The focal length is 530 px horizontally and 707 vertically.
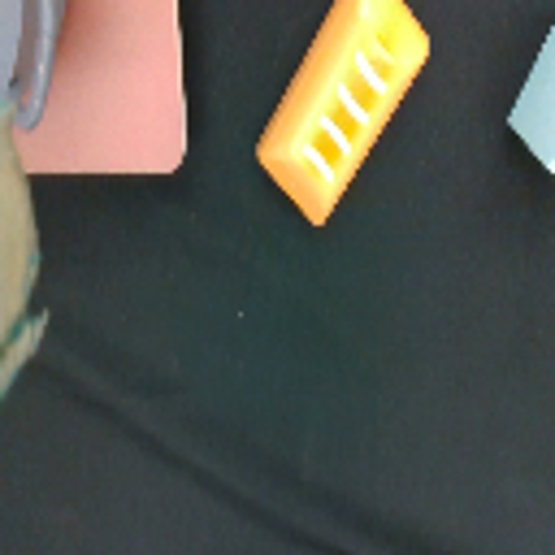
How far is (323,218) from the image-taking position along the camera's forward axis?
305mm

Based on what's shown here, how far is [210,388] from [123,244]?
0.304ft

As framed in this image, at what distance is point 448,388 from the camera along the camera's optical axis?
0.363 meters

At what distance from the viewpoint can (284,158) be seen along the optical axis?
0.931ft

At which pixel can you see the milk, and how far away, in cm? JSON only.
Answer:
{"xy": [535, 114], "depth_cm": 29.3}

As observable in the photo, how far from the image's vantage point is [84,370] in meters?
0.353

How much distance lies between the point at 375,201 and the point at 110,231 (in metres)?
0.162

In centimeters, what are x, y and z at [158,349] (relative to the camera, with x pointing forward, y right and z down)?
(34.9, -7.8, 3.3)

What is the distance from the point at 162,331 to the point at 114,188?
0.075 metres

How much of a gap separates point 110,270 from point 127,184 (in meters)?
0.045

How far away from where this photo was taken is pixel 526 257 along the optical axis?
1.101 ft

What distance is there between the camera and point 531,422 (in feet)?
1.225

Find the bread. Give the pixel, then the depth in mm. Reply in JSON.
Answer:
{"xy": [344, 106], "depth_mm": 279}

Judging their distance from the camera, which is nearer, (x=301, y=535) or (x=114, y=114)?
(x=114, y=114)

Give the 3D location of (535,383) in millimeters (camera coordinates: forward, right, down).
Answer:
(364, 176, 52)

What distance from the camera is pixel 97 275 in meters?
0.332

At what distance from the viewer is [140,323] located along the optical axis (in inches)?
13.50
